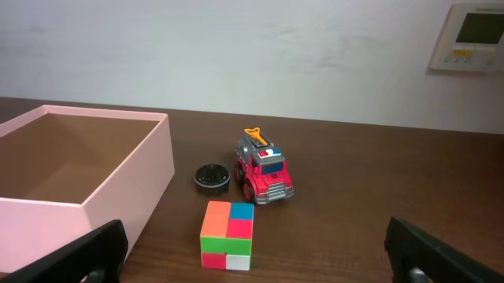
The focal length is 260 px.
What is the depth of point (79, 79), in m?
0.63
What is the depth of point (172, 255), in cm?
27.8
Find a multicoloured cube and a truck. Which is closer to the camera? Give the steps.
Multicoloured cube: at (228, 222), depth ≈ 26.1 cm
Truck: at (261, 173), depth ≈ 34.2 cm
Compare the depths: 26.1 < 34.2
Answer: multicoloured cube
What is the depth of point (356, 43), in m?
0.54
